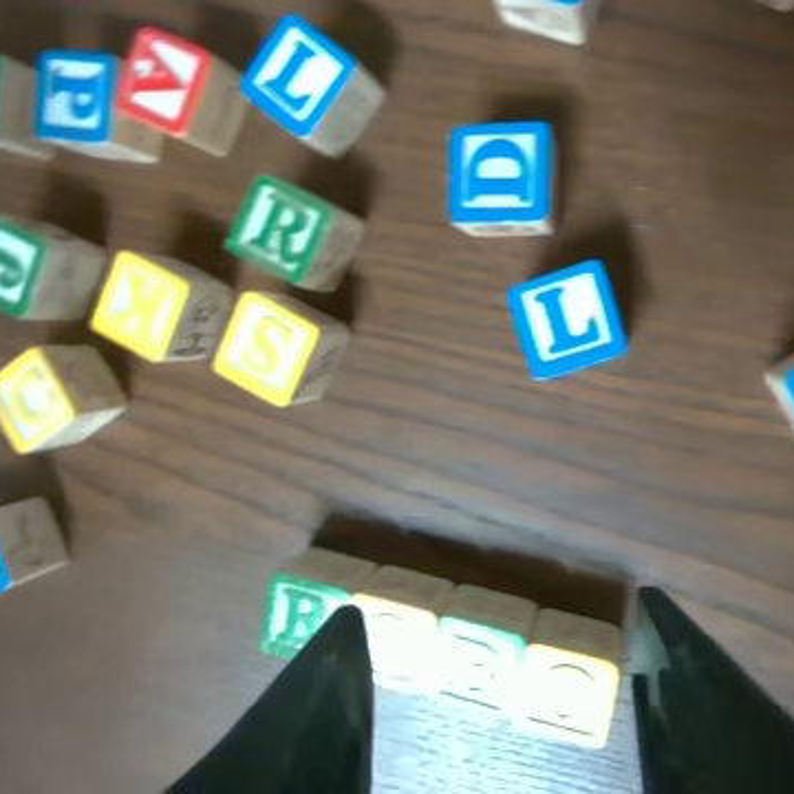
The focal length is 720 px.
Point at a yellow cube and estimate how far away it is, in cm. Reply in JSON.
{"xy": [283, 345], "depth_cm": 23.8}
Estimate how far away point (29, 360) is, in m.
0.26
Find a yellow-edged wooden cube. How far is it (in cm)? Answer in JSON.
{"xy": [54, 395], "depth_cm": 25.8}
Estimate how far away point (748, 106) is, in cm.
23.2
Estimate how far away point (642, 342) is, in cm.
24.5
